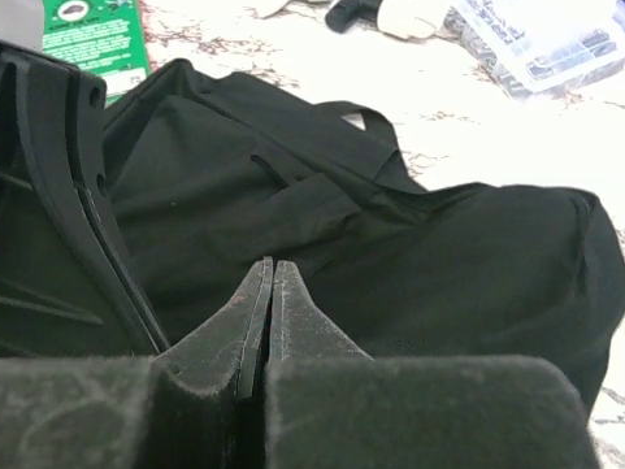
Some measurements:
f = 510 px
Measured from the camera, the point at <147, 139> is 38.8cm away.
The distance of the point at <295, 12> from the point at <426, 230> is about 29.7cm.
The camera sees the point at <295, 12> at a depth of 52.6cm.
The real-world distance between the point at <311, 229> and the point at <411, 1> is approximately 26.1cm.
